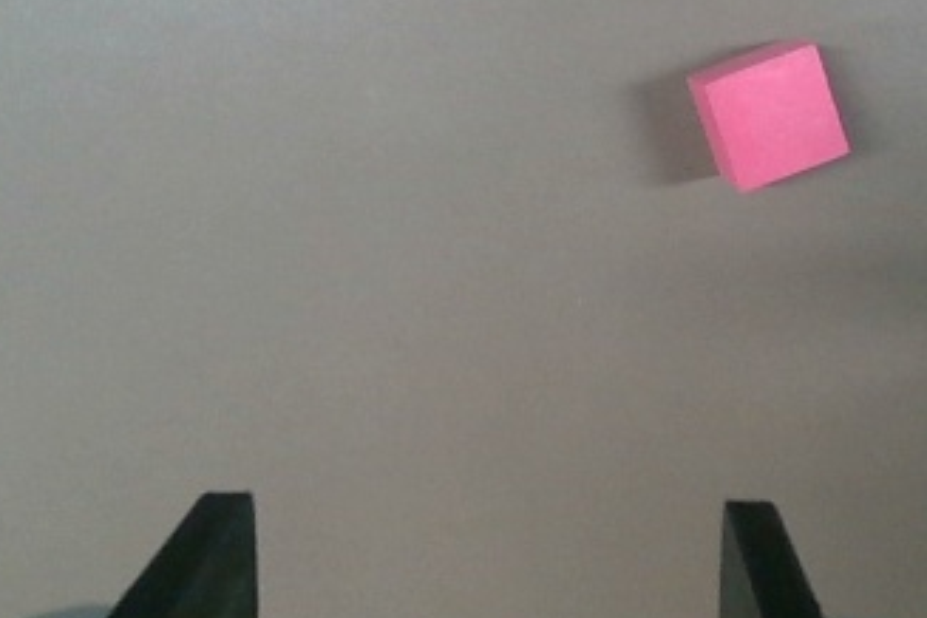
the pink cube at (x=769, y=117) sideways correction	11.7 centimetres to the right
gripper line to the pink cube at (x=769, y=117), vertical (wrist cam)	5.5 centimetres up
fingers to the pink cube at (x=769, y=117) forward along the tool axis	39.5 centimetres
